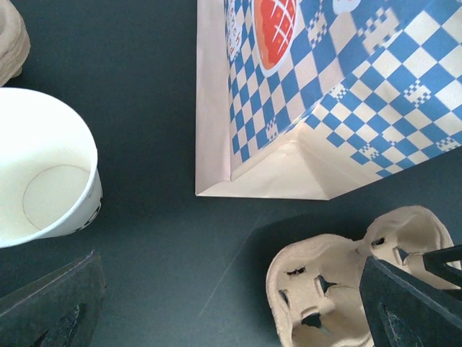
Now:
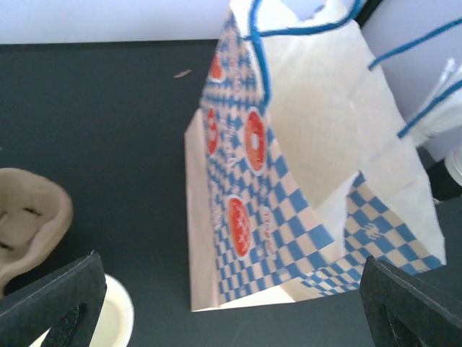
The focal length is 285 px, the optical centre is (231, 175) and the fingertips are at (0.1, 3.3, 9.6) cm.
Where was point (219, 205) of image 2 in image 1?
[239, 10]
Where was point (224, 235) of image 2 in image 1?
[245, 55]
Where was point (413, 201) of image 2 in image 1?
out of view
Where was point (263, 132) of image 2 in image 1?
out of view
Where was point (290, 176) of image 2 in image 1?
out of view
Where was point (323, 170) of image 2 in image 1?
out of view
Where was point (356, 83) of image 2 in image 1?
out of view
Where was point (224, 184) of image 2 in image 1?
out of view
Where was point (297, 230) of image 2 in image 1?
out of view
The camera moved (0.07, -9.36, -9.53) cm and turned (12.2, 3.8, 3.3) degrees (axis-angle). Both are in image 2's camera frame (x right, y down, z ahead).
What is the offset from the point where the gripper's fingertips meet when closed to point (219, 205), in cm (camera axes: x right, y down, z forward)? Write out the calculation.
In image 1: (239, 10)
Lens distortion: small
With the camera's turn undone = (239, 10) rotated by (-12.2, -3.8, -3.3) degrees = (213, 83)
Parallax in y = 83 − 205 = -122 px
Pixels from centre = 83 − 175 = -92 px
Depth = (focal length × move down − pixels from centre × move ahead) / parallax = (285 × (-9.36) − (-92) × (-9.53)) / (-122) = (-2667.6 − 876.76) / (-122) = -3544.36 / (-122) = 29.1 cm
Right of the camera = (x − centre x) × depth / focal length = (219 − 231) × 29.1 / 285 = -1.2 cm
Down from the camera = (y − centre y) × depth / focal length = (205 − 175) × 29.1 / 285 = 3.1 cm
Offset = (right, down, depth) − fingertips = (-1.2, 3.1, 29.1) − (0.1, 3.3, 9.6) = (-1.3, -0.2, 19.5) cm
If I closed now, would that point be between the fingertips? no
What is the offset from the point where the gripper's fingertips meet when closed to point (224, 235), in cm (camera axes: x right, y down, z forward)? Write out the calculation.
In image 1: (245, 55)
Lens distortion: small
With the camera's turn undone = (245, 55) rotated by (-12.2, -3.8, -3.3) degrees = (221, 121)
Parallax in y = 121 − 235 = -114 px
Pixels from centre = 121 − 175 = -54 px
Depth = (focal length × move down − pixels from centre × move ahead) / parallax = (285 × (-9.36) − (-54) × (-9.53)) / (-114) = (-2667.6 − 514.62) / (-114) = -3182.22 / (-114) = 27.9 cm
Right of the camera = (x − centre x) × depth / focal length = (224 − 231) × 27.9 / 285 = -0.7 cm
Down from the camera = (y − centre y) × depth / focal length = (235 − 175) × 27.9 / 285 = 5.9 cm
Offset = (right, down, depth) − fingertips = (-0.7, 5.9, 27.9) − (0.1, 3.3, 9.6) = (-0.8, 2.6, 18.3) cm
If I closed now, would that point be between the fingertips? no
